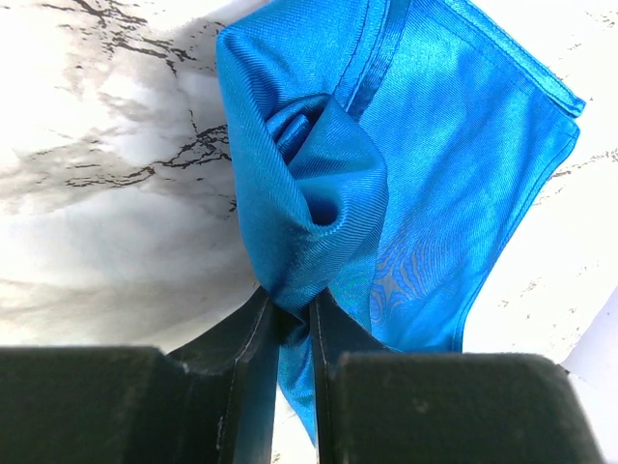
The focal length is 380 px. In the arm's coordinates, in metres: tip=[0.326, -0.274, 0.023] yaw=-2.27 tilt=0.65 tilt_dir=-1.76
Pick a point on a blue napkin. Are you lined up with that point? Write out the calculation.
Blue napkin: pixel (454, 155)
Going straight down, the gripper lands at: (285, 274)
Offset right in the image: about 0.091 m
Offset up in the image: about 0.033 m
Image right, in the arm's axes = (cos(yaw), sin(yaw)) = (cos(-2.27), sin(-2.27)) = (-0.644, -0.765)
Image up, in the arm's axes = (-sin(yaw), cos(yaw)) = (0.765, -0.644)
Move = offset right * image right + offset up * image up = 0.091 * (-0.644, -0.765) + 0.033 * (0.765, -0.644) = (-0.033, -0.091) m
Goal = tip + move = (0.326, -0.274) + (-0.033, -0.091) = (0.293, -0.365) m
Length of the move = sqrt((-0.033)^2 + (-0.091)^2) = 0.097 m
Lined up (within 0.02 m)? 0.097 >= 0.02, so no
